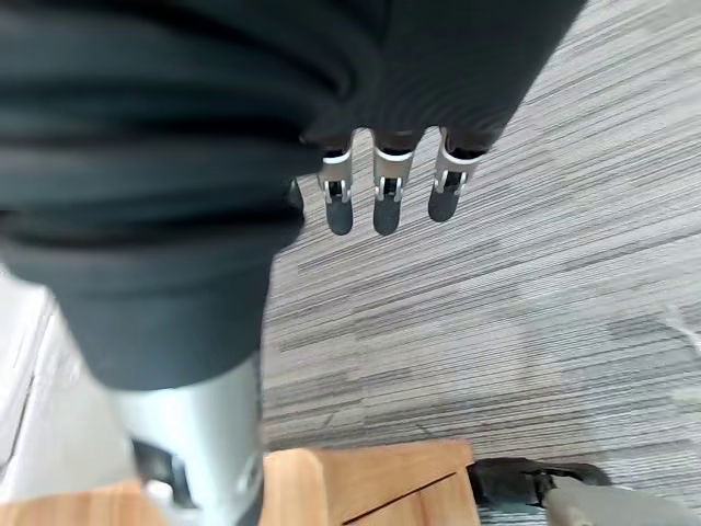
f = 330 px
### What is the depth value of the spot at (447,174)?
roughly 13.9 cm

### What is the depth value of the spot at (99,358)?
roughly 6.5 cm

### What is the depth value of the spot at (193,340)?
roughly 6.5 cm

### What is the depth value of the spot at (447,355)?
roughly 65.2 cm

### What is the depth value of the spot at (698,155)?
roughly 56.1 cm

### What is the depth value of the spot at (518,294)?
roughly 62.9 cm

